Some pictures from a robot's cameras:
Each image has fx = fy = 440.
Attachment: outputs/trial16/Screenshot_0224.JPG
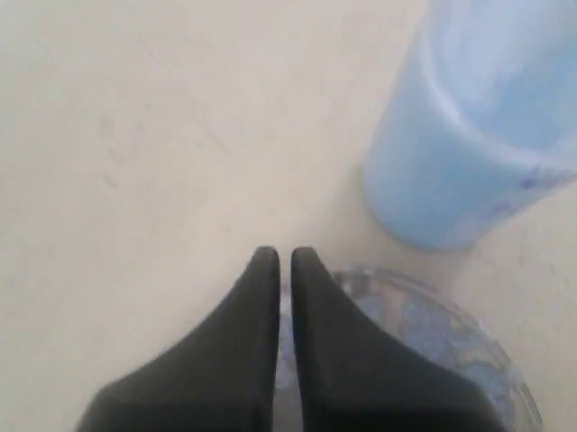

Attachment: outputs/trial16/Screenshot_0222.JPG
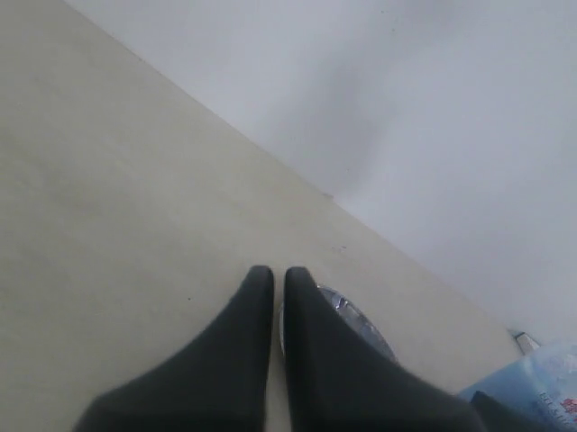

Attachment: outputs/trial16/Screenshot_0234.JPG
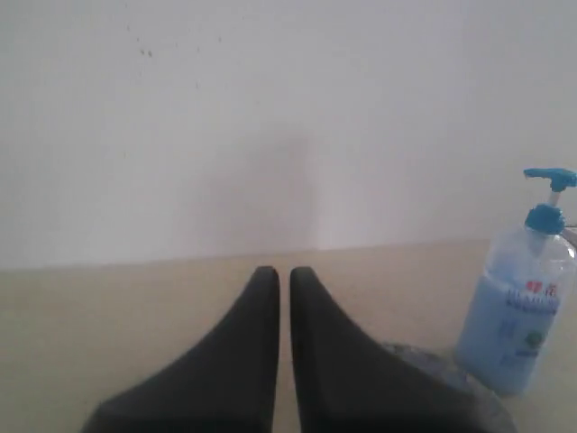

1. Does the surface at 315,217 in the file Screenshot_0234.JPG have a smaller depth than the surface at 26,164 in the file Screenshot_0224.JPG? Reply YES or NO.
NO
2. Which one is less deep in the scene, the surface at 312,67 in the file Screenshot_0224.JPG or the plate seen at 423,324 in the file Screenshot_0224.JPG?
plate seen at 423,324 in the file Screenshot_0224.JPG
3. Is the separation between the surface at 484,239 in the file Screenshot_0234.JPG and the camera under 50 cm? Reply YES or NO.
NO
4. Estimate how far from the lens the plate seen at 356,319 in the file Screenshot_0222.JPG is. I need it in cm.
53.4
